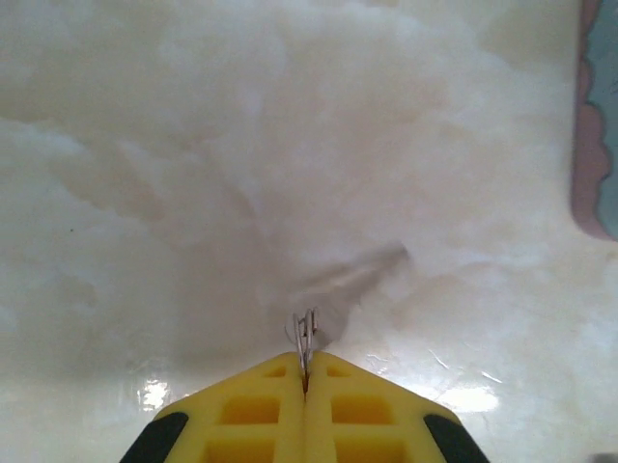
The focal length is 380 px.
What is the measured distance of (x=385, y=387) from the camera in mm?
74

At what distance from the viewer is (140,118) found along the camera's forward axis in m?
0.095

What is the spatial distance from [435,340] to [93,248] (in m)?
0.099

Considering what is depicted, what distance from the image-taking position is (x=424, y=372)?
0.371ft

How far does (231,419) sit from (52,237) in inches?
2.61

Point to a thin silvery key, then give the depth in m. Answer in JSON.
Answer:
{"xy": [305, 333], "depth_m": 0.107}

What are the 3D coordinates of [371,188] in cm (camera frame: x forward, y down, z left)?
(10.4, -1.3, -1.9)

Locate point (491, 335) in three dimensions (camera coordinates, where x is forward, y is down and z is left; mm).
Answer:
(113, 30, -57)

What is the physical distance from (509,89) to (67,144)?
11.7cm

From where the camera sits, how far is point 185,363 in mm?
105

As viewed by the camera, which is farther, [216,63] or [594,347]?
[594,347]

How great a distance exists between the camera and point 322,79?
0.098 metres

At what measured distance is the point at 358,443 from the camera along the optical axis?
59 mm

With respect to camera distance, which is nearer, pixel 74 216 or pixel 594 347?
pixel 74 216

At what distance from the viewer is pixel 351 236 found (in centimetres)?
10.5

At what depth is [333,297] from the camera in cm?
10.7

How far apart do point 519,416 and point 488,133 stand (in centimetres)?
8.8
